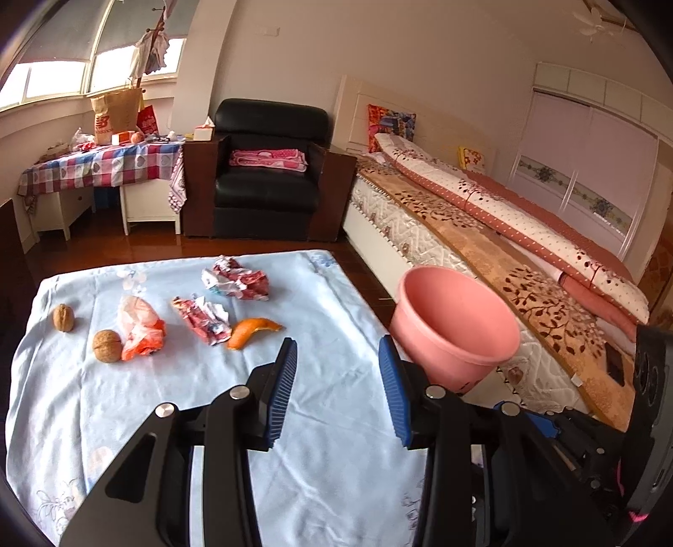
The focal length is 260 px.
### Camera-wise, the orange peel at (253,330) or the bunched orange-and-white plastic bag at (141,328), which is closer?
The bunched orange-and-white plastic bag.

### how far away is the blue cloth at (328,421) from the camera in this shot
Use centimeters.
Roughly 21.9 centimeters.

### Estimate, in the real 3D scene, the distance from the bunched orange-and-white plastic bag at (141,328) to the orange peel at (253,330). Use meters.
Just about 0.125 meters.

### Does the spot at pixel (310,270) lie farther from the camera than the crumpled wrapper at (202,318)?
Yes.

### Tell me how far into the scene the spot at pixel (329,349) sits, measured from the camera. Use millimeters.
Roughly 297 millimeters from the viewpoint.

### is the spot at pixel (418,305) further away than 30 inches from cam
No.

